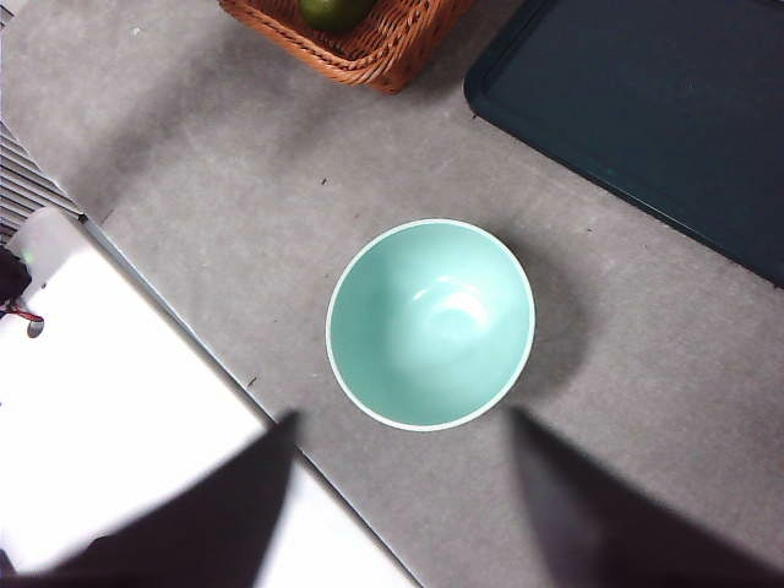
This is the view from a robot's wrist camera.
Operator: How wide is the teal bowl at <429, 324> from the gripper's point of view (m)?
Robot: 0.117 m
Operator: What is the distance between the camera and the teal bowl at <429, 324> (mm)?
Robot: 356 mm
